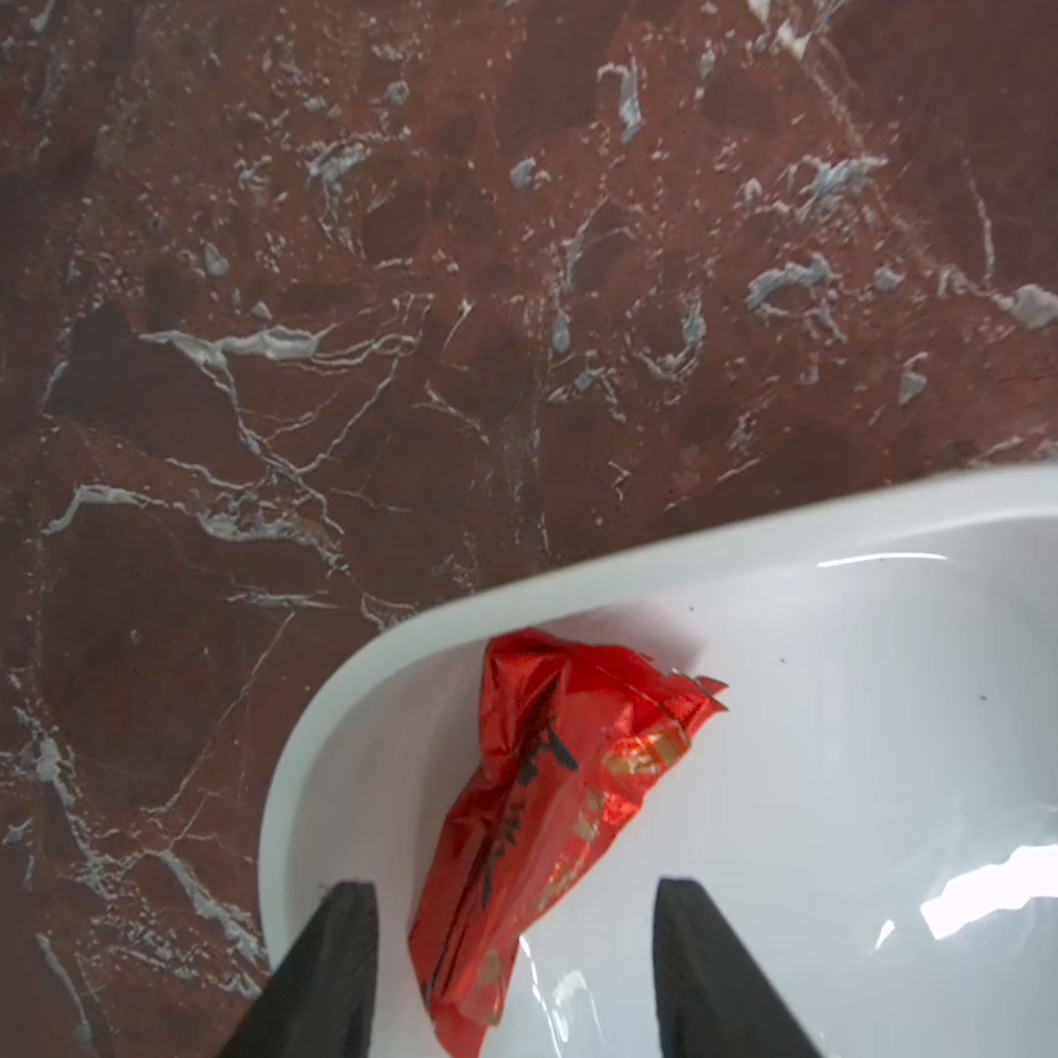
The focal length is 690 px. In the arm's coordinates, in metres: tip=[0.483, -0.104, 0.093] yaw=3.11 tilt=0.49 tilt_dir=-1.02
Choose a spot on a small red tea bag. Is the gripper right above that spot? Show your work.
Small red tea bag: at (592, 720)
Where the gripper would land: (559, 806)
Gap right in the picture ≈ 0.005 m
Gap up in the picture ≈ 0.012 m
Picture right, in the arm's axes = (cos(yaw), sin(yaw)) = (cos(3.11), sin(3.11)) = (-1.000, 0.032)
Picture up, in the arm's axes = (-sin(yaw), cos(yaw)) = (-0.032, -1.000)
Move = gap right × picture right + gap up × picture up = 0.005 × (-1.000, 0.032) + 0.012 × (-0.032, -1.000) = (-0.005, -0.012) m
Goal = tip + move = (0.483, -0.104) + (-0.005, -0.012) = (0.478, -0.116) m
Distance to move = √((-0.005)² + (-0.012)²) = 0.013 m
Lined up (within 0.02 m)? 0.013 < 0.02, so yes
